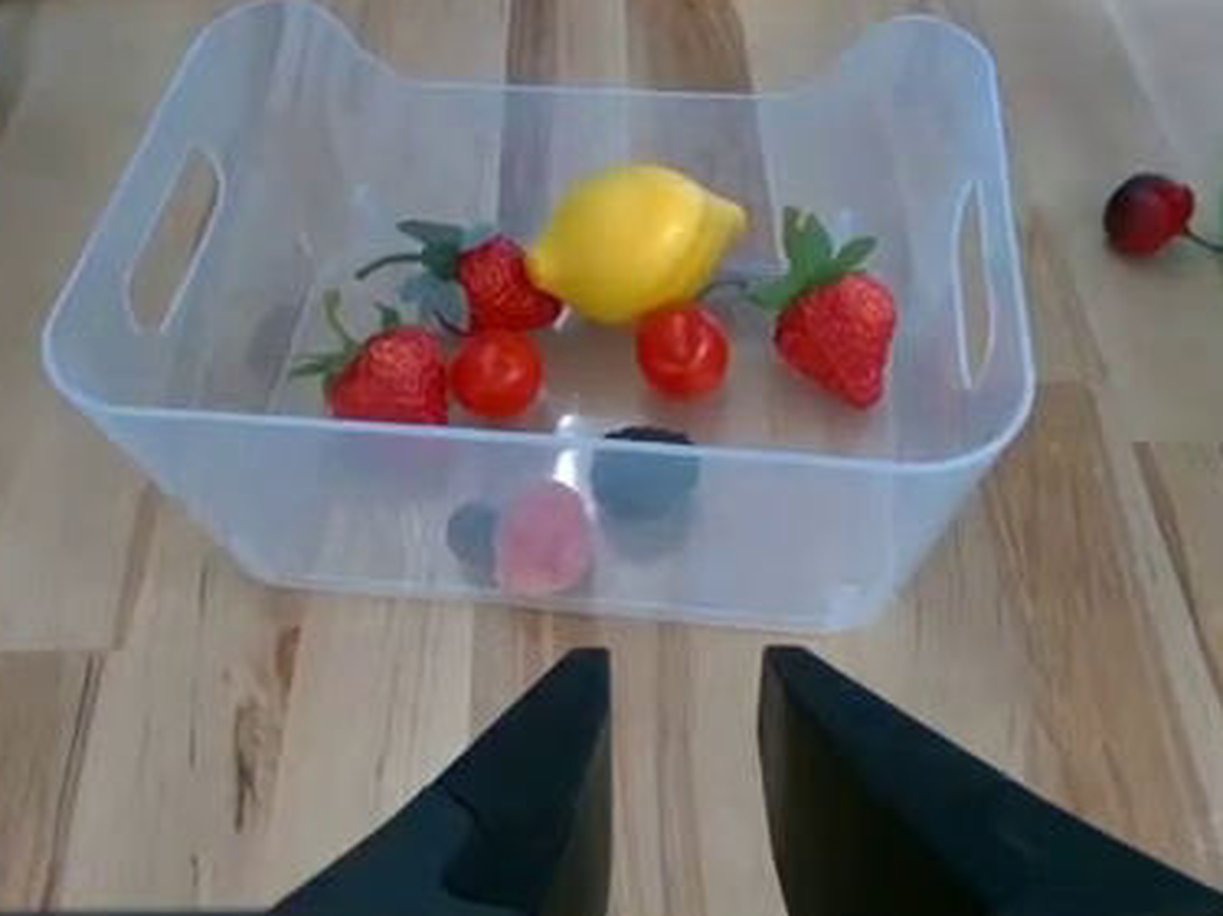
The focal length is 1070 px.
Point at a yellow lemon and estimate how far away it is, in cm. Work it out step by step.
Position in the image: (626, 256)
Edges: (586, 314), (679, 175)
Size in pixels = sqrt((679 - 586)^2 + (314 - 175)^2) = 167 px
True size: about 4.4 cm
Depth = focal length * true size / size in pixels = 1070 * 4.4 / 167 = 28.2 cm
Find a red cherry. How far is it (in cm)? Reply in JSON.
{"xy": [1149, 211], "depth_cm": 31.8}
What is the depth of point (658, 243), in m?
0.28
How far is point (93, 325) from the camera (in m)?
0.23
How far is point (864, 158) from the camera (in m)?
0.32
